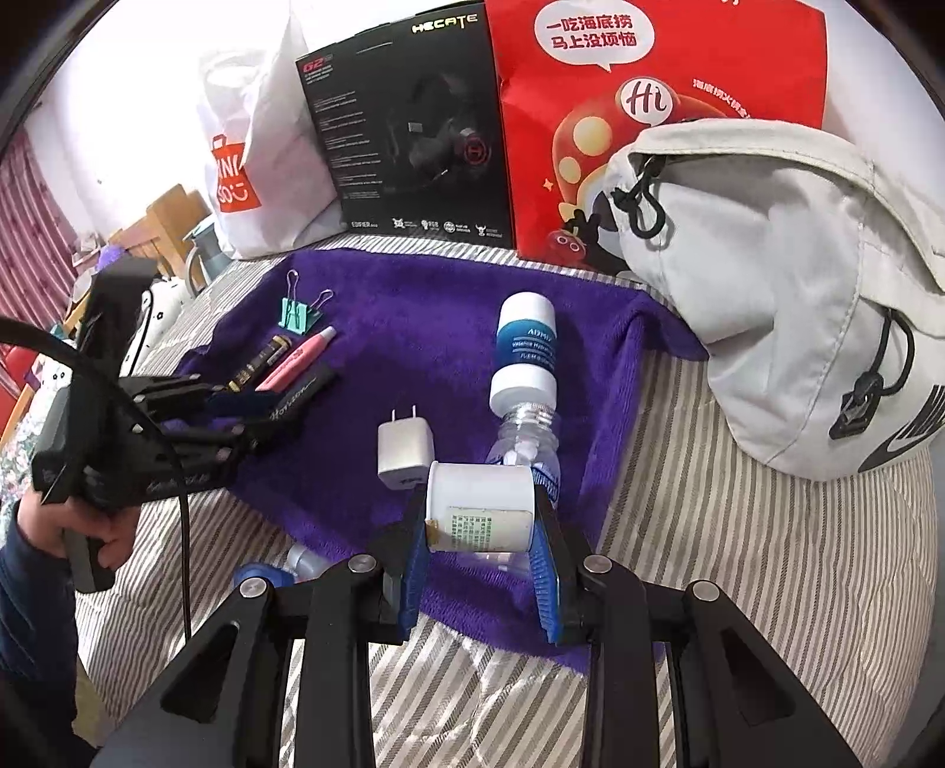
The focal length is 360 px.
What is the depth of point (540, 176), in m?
0.229
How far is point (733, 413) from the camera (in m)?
0.171
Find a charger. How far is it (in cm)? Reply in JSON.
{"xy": [405, 441], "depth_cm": 17.9}
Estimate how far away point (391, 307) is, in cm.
28.1
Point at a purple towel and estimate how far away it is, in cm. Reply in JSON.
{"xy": [414, 321], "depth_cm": 26.8}
